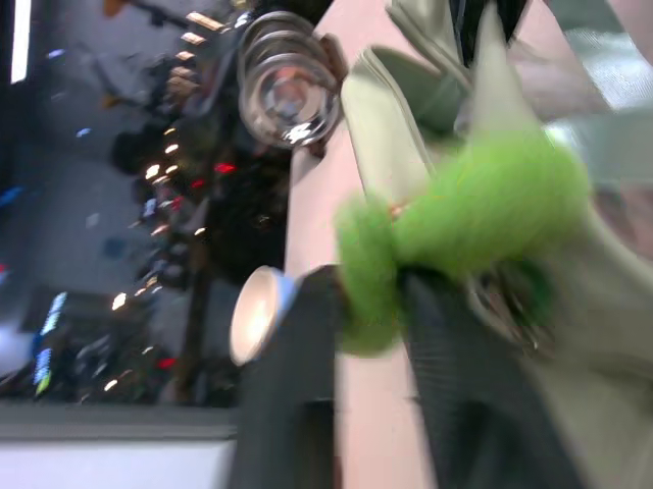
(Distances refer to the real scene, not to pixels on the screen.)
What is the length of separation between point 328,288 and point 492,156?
4.4 centimetres

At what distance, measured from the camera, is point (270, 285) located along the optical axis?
0.59 meters

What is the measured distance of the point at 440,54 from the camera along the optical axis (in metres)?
0.17

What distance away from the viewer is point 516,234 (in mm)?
80

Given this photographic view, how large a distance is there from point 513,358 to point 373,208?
4.0 cm

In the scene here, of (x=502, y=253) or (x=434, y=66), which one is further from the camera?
(x=434, y=66)

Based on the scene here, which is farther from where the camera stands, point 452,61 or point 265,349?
point 452,61

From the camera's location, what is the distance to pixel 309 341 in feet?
0.23

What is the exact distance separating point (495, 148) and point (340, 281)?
4.3 centimetres

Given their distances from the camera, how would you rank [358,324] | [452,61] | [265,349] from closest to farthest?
[265,349] < [358,324] < [452,61]

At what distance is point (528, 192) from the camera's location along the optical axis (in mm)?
78

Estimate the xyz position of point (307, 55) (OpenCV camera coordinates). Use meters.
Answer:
(-0.027, -0.273, 0.570)

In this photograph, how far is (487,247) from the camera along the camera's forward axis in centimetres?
8.1

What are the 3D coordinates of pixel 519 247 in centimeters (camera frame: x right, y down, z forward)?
(3.9, 0.0, 8.2)

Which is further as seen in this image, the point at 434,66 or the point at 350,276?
the point at 434,66

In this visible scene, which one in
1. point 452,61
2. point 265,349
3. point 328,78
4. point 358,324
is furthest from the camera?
point 328,78

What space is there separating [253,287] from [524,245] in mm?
549

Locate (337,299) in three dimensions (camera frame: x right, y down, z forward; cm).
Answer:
(0.2, 1.1, 8.6)

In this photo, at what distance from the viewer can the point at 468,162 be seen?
8.5 cm

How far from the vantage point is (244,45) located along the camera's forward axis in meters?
0.65

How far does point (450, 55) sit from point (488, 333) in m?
0.14

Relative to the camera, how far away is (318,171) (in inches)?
25.05
